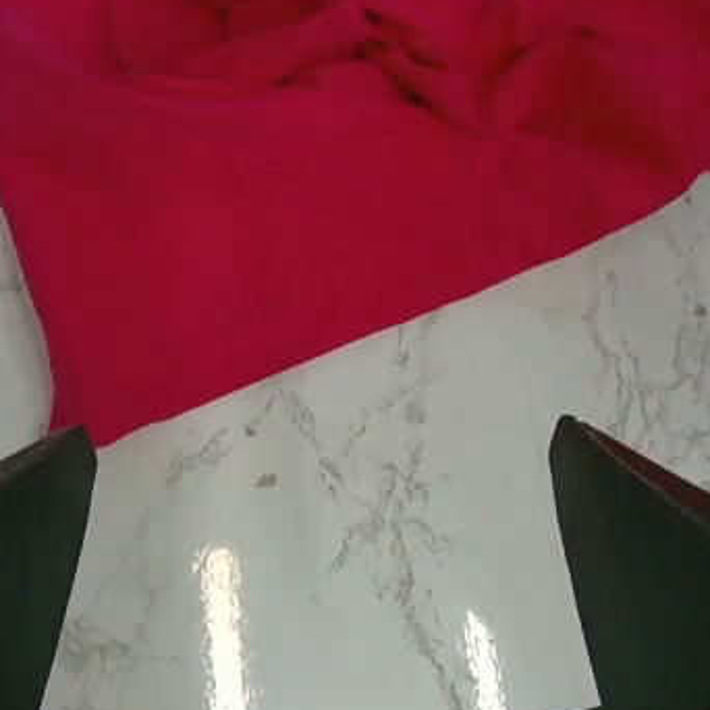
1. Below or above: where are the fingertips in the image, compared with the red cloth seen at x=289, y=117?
below
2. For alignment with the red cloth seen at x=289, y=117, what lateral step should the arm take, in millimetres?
left by 18 mm
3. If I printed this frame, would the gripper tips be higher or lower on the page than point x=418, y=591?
higher
